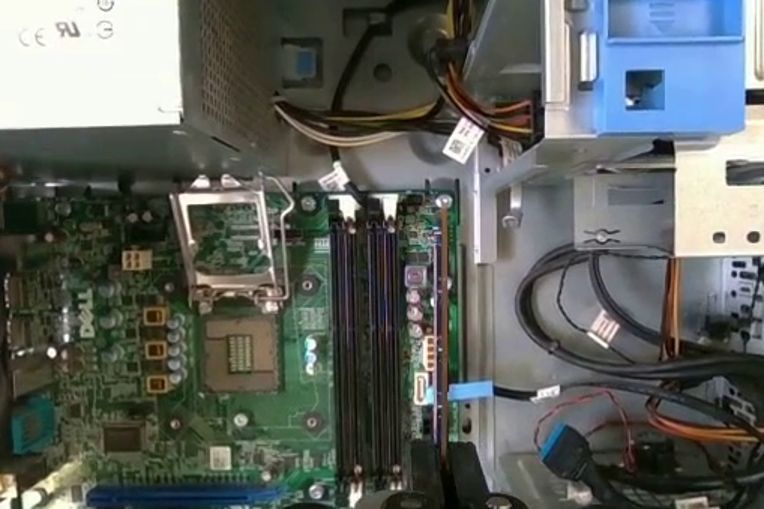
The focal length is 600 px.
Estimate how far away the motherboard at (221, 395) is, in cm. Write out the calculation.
Actual size: about 22.3 cm
Edges: (24, 407), (448, 382)
Size in pixels = sqrt((448 - 24)^2 + (407 - 382)^2) = 425 px
Distance from the camera = focal length * actual size / size in pixels = 600 * 22.3 / 425 = 31.5 cm
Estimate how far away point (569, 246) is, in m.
0.32
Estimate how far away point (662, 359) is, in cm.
30.4
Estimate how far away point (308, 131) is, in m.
0.31
